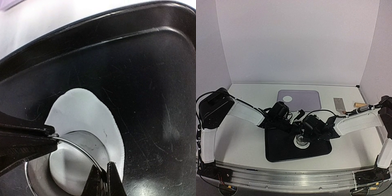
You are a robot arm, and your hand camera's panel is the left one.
1. Please report the distance between the lens and the cutter at (x=84, y=141). (in centimeters)
About 11.2 centimetres.
2. In terms of distance from the camera, by what margin does the point at (x=9, y=178) exceed the point at (x=97, y=126) in centimeters?
About 2.4 centimetres.
3. From this vantage point, how far off is the point at (x=163, y=18) in centimeters?
About 10.0 centimetres.
